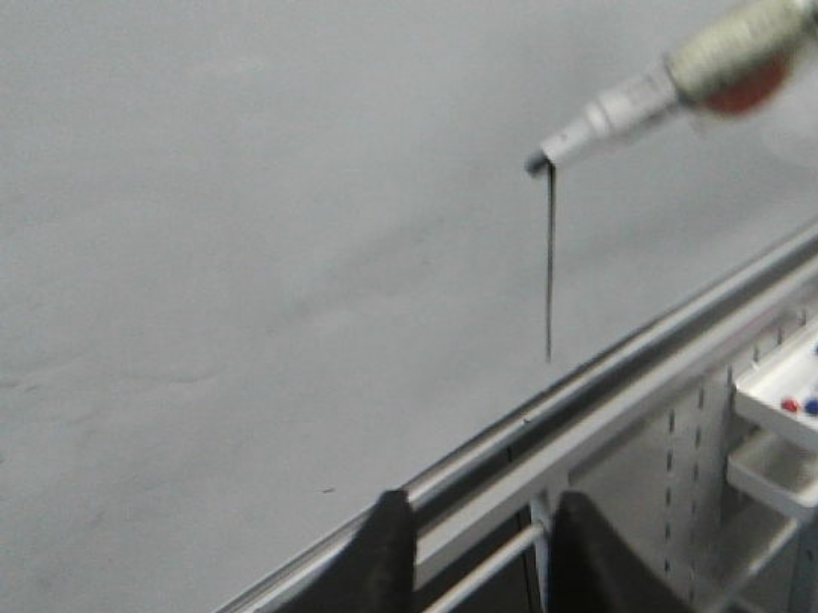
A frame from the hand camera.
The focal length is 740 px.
Horizontal alignment with the whiteboard @ (273, 219) requires moving which way, left or right?
[A] right
[B] left
Answer:
[B] left
How far is the whiteboard @ (273, 219) from me, looking through this camera?
[A] 5.8 inches
[B] 1.5 inches
[C] 3.0 inches
[D] 11.3 inches
Answer:
[D] 11.3 inches
quick one: wrist camera frame, up or down for the fingers to point at the whiteboard @ (273, 219)
[A] up
[B] down
Answer:
[A] up
